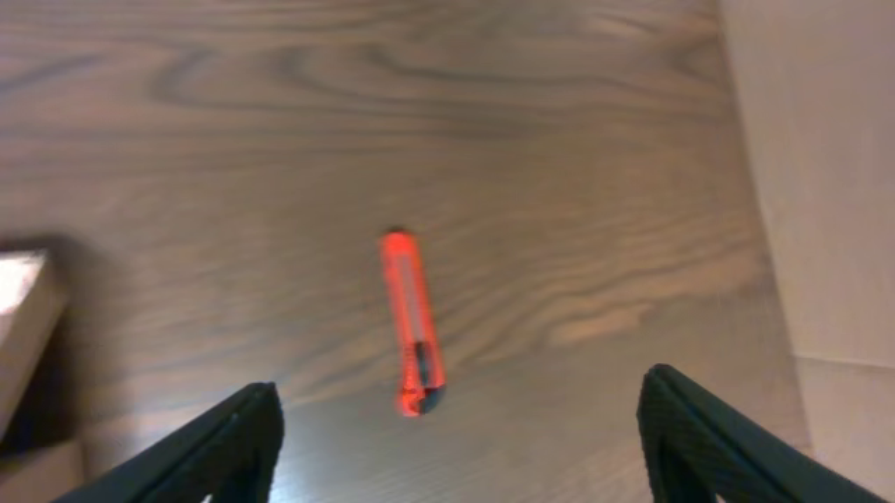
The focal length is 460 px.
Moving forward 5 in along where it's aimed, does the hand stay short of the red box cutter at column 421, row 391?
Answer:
yes
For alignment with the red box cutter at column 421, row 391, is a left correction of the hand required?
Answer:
yes
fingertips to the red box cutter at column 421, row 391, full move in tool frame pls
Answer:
left: 0.8 in, down: 7.3 in, forward: 8.4 in
